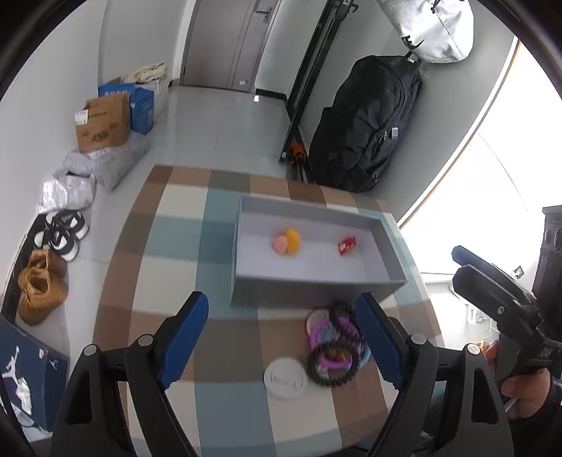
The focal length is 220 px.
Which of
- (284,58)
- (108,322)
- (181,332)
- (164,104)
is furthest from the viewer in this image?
(284,58)

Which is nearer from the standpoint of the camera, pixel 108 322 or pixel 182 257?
pixel 108 322

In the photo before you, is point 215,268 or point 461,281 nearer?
point 461,281

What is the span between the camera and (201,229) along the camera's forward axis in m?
0.250

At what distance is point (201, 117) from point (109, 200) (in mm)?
985

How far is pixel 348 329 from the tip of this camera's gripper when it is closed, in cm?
9.7

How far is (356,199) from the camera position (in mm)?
388

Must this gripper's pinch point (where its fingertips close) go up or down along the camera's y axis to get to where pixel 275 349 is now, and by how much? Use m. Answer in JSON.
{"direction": "down", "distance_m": 0.070}

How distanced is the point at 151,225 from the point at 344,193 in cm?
32.5

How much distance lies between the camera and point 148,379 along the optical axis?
0.048 metres

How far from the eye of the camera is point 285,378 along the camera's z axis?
170mm

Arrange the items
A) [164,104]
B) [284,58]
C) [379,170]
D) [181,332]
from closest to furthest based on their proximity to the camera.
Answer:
[181,332] < [379,170] < [164,104] < [284,58]

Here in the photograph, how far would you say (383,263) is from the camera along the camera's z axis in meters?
0.249

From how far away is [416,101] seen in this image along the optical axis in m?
0.397

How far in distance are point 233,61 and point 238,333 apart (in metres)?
2.503

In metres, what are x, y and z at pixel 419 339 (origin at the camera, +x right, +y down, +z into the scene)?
(0.055, 0.039, 0.066)

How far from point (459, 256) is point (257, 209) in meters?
0.223

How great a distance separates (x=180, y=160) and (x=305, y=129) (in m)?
0.784

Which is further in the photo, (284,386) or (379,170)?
(379,170)

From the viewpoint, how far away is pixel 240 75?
5.950 ft

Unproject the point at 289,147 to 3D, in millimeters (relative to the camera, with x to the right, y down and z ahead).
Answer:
(51, -542, 1186)

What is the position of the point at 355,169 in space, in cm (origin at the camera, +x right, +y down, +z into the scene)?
(19.6, -18.3, 52.1)

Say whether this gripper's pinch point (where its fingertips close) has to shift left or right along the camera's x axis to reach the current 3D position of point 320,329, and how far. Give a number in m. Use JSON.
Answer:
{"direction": "right", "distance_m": 0.042}

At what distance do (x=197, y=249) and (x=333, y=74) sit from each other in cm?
112.9

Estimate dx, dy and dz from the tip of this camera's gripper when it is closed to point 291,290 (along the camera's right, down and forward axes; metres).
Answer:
(0.010, 0.008, 0.051)

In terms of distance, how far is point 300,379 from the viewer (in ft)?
0.569

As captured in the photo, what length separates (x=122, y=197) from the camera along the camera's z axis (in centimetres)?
73.2
